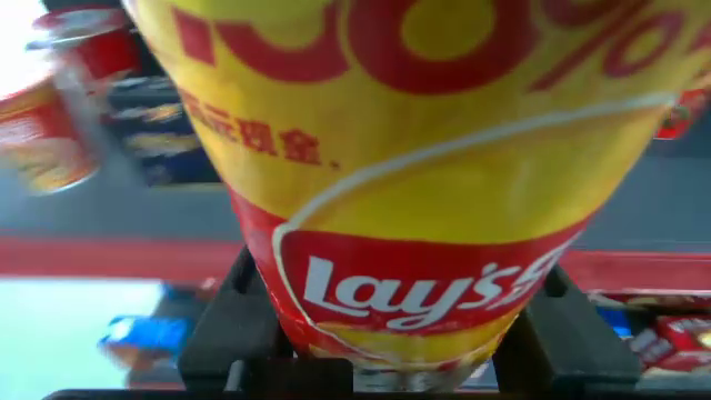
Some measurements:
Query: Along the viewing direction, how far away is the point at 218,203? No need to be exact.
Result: 34 cm
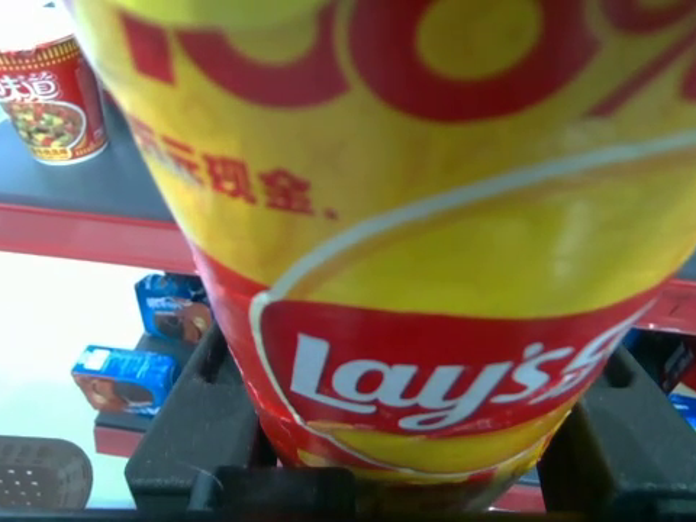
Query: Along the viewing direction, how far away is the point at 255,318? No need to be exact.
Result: 5 cm
